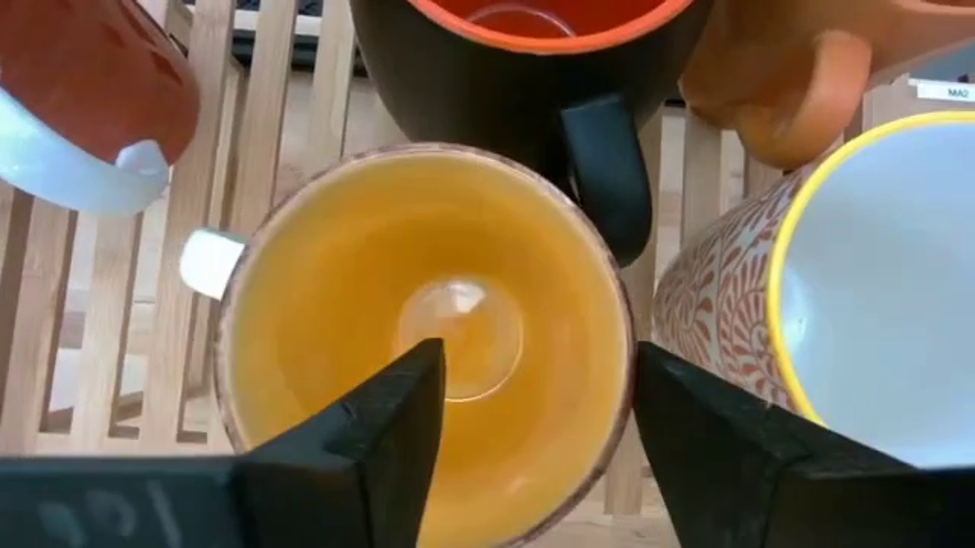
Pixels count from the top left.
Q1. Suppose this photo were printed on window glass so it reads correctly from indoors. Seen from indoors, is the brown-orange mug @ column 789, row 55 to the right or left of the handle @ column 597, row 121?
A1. Right.

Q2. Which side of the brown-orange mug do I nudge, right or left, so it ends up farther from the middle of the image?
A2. Left.

